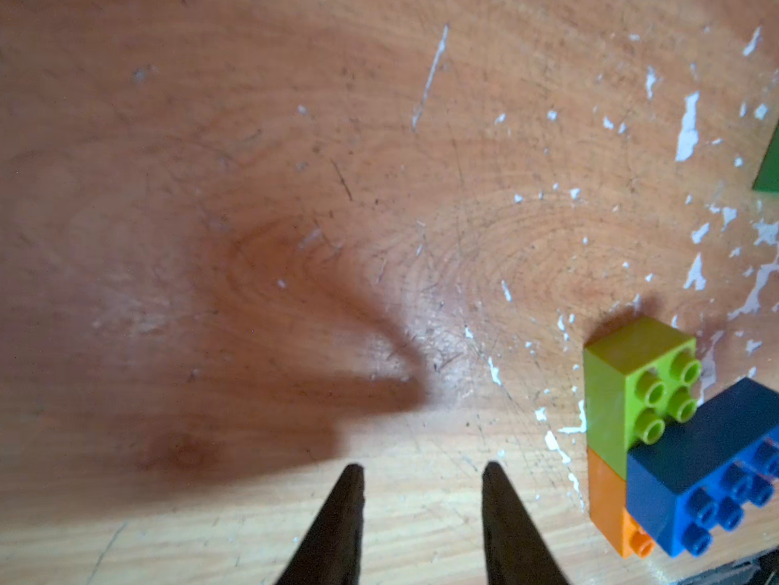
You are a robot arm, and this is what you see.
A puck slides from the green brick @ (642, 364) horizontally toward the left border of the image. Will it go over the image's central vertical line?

Yes.

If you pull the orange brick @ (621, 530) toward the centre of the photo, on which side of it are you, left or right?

Left.

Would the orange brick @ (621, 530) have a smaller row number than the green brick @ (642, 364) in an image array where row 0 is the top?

No.

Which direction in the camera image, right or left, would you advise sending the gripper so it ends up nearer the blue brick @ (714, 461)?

Right.

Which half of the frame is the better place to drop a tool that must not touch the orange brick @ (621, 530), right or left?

Left.

